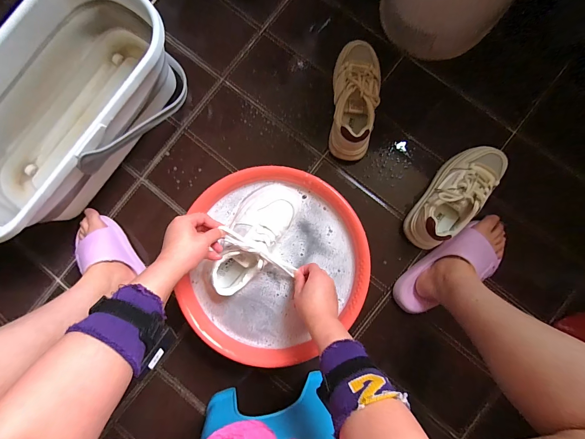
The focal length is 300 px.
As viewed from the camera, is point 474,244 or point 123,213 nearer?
point 474,244

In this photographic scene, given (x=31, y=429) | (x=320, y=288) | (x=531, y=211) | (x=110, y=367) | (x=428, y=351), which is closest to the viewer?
(x=31, y=429)

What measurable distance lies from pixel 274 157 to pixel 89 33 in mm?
450

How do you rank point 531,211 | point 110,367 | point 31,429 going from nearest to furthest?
point 31,429 → point 110,367 → point 531,211

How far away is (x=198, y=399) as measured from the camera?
663mm

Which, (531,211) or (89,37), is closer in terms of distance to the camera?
(89,37)

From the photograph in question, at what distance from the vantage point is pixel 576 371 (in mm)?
321

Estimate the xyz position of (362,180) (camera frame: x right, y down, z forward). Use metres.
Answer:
(0.161, -0.090, 0.685)

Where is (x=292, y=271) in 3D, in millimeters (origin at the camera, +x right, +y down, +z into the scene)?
(0, 98, 561)

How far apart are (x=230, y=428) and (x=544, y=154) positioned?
88.5cm

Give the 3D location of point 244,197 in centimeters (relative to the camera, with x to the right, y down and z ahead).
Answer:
(-9.5, -4.3, 58.8)

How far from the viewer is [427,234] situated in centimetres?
58.4

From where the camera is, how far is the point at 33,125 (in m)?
0.634

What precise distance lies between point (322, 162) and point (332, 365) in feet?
1.432

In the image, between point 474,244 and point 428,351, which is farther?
point 428,351

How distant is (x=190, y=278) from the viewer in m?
0.576

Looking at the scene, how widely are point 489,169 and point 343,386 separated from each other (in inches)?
19.96

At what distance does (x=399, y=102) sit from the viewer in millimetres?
686

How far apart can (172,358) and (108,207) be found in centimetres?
38.2

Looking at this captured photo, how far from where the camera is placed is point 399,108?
690 mm

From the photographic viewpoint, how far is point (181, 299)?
0.562m

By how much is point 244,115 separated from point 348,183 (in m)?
0.287

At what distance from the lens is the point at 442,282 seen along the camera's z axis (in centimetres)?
57.3
